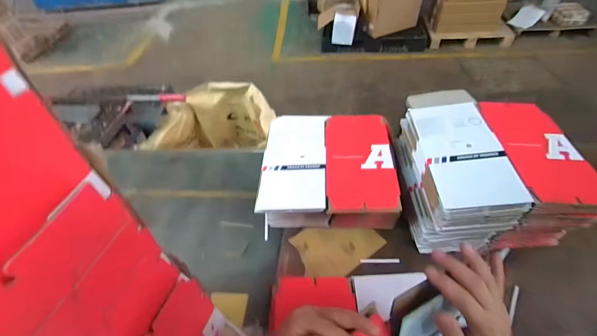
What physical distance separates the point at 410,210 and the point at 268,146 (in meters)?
0.42

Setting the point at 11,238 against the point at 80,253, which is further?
the point at 80,253

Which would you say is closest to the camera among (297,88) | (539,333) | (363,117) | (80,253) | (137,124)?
(80,253)

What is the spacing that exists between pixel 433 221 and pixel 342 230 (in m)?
0.23

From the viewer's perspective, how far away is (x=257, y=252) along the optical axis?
0.77 meters

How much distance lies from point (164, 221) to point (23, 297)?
686mm

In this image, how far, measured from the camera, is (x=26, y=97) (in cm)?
17.9

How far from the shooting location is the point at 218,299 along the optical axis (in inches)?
27.34

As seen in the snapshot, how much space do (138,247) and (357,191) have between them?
52.4 cm

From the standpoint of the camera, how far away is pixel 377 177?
73.2 centimetres

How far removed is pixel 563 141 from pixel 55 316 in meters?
0.93

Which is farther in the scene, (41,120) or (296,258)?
(296,258)

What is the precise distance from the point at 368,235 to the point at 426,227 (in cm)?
14.7

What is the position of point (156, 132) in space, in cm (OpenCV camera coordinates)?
(-66.6, -16.8, 138.5)

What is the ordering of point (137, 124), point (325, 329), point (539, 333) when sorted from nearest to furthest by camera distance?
1. point (325, 329)
2. point (539, 333)
3. point (137, 124)

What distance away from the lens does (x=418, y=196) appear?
0.74 metres

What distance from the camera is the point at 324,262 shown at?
2.428 ft

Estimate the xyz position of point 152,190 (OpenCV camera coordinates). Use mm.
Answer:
(-485, 75, 978)

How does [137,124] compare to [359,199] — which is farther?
[137,124]

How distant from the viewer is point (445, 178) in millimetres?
779

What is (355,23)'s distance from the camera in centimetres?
263.3

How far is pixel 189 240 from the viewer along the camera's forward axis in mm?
807

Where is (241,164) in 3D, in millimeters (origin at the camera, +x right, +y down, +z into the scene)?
(-191, -11, 985)
